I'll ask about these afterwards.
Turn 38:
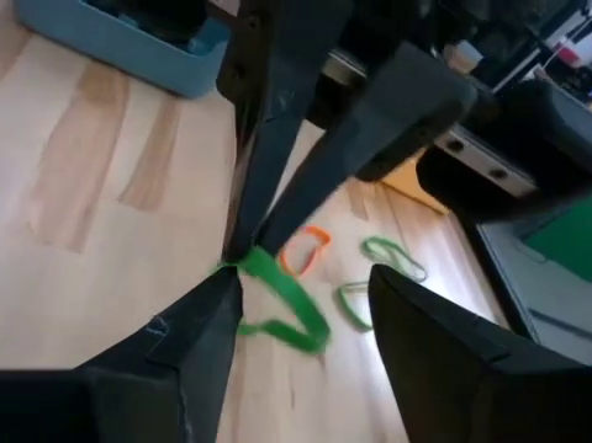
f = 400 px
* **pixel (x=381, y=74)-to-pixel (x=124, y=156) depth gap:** 18.4 cm.
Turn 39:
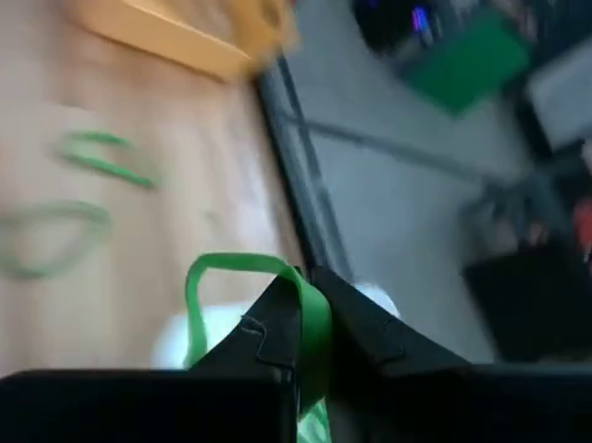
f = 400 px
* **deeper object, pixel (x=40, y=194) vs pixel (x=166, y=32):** Pixel (x=166, y=32).
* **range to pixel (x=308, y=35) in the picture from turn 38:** 11.2 cm.
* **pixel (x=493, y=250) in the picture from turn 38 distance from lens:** 53.1 cm.
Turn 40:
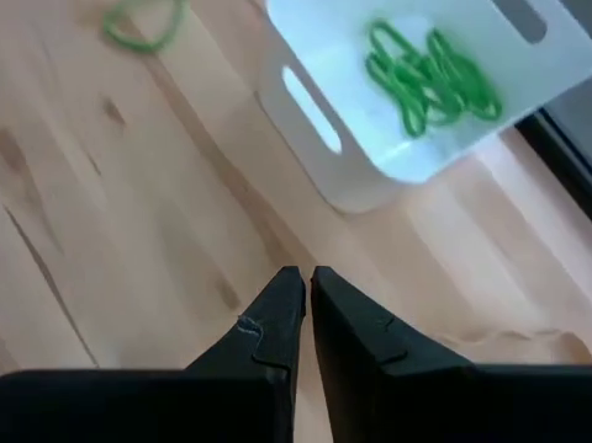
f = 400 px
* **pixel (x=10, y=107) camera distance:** 24.3 cm.
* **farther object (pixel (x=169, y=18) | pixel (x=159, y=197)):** Pixel (x=169, y=18).
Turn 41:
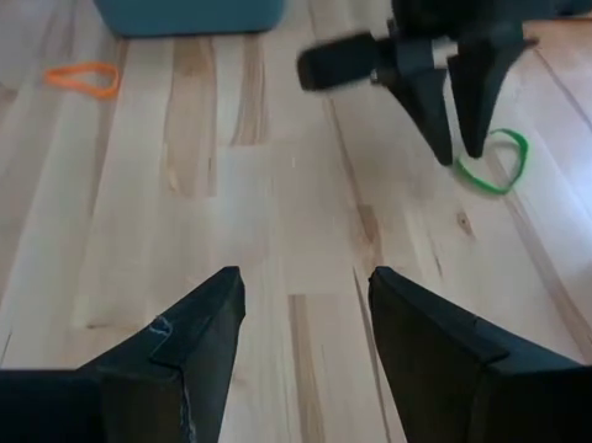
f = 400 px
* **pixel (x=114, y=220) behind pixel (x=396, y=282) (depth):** 17.7 cm.
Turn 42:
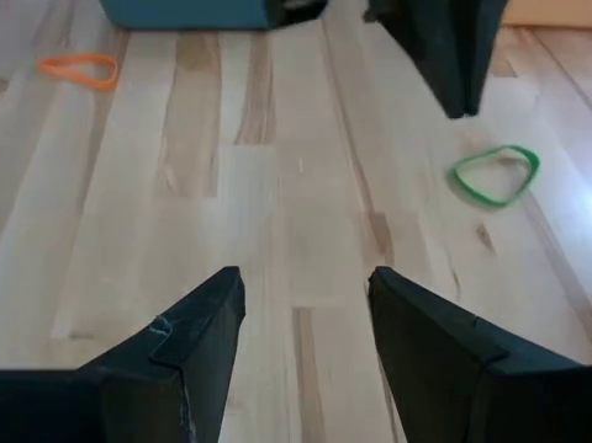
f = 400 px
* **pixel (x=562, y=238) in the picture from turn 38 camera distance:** 300.8 cm.
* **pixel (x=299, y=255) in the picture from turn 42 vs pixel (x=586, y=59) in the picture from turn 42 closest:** Pixel (x=299, y=255) in the picture from turn 42.
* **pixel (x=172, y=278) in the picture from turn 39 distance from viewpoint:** 29.2 cm.
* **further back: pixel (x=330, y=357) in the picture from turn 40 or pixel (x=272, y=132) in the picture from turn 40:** Pixel (x=272, y=132) in the picture from turn 40.
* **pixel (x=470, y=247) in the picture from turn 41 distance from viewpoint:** 27.3 cm.
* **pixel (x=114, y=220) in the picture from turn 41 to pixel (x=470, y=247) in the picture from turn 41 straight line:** 24.3 cm.
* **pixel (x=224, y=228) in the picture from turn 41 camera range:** 27.3 cm.
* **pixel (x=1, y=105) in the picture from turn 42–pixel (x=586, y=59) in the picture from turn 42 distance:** 51.6 cm.
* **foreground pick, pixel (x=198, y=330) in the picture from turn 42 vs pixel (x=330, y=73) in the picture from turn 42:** Pixel (x=198, y=330) in the picture from turn 42.
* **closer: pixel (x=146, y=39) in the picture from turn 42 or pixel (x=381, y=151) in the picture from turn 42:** Pixel (x=381, y=151) in the picture from turn 42.
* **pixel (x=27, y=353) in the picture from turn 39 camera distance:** 21.5 cm.
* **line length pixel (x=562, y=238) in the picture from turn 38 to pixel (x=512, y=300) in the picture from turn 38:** 304.6 cm.
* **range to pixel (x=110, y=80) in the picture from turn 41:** 35.3 cm.
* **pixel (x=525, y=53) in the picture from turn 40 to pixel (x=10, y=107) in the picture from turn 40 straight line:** 36.0 cm.
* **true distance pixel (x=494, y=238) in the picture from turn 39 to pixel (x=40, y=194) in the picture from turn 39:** 311.8 cm.
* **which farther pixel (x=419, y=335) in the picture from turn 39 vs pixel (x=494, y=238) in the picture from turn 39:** Pixel (x=494, y=238) in the picture from turn 39.
